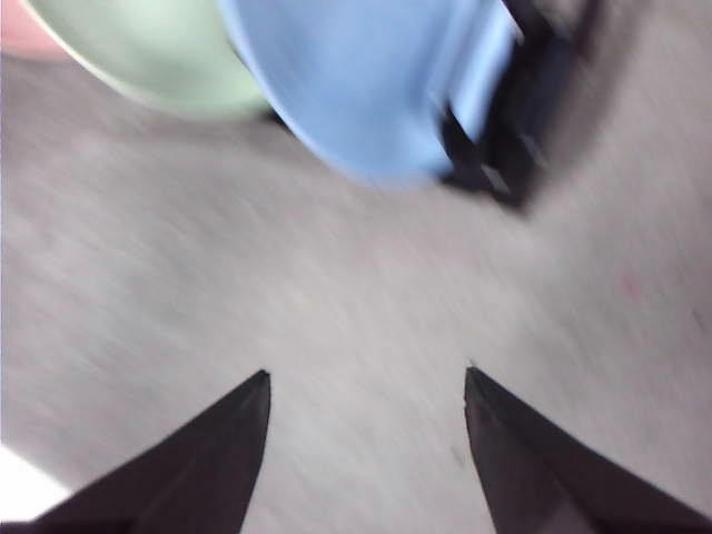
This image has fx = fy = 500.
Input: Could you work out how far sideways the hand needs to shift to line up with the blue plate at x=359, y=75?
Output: left by 0.003 metres
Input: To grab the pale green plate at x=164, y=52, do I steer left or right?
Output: left
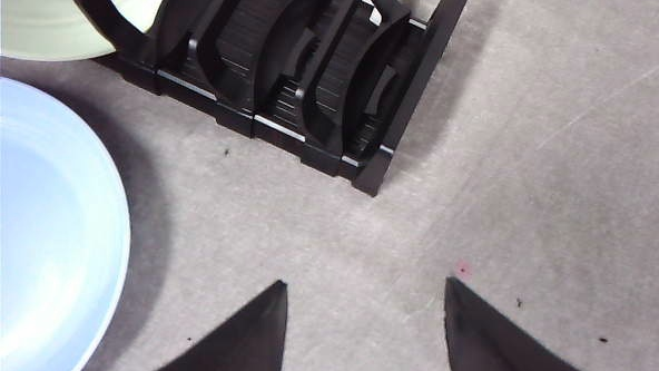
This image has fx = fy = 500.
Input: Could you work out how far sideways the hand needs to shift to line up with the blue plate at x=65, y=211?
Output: left by 0.169 metres
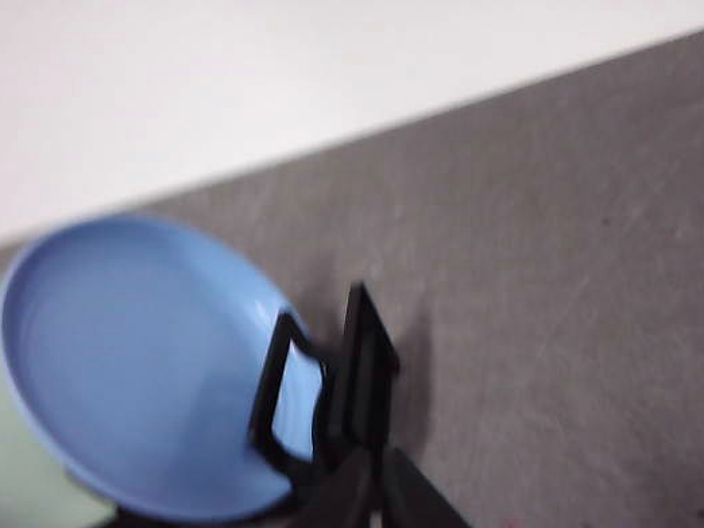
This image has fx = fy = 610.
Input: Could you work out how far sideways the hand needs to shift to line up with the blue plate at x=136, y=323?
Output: left by 0.143 metres
